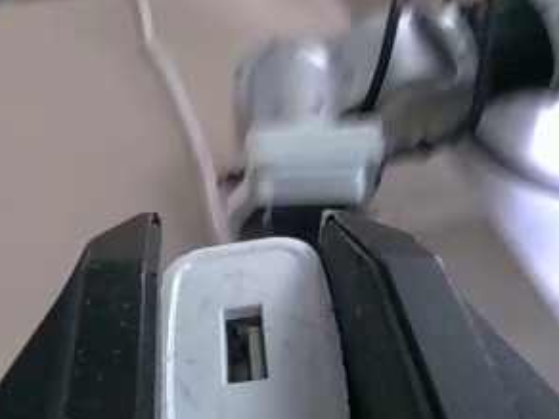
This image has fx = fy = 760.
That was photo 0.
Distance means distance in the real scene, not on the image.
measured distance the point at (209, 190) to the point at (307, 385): 36.6 centimetres
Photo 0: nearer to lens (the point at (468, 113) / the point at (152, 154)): the point at (468, 113)
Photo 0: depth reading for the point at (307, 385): 7.9 centimetres
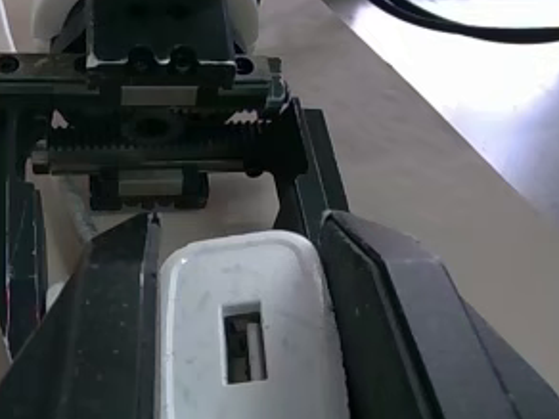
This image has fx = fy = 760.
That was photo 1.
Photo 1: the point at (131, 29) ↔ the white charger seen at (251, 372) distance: 10.8 centimetres
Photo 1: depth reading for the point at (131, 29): 17.0 centimetres
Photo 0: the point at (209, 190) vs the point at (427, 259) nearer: the point at (427, 259)
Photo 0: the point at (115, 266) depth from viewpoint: 7.9 centimetres
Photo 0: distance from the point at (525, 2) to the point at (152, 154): 22.8 centimetres
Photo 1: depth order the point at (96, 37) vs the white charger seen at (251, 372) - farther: the point at (96, 37)
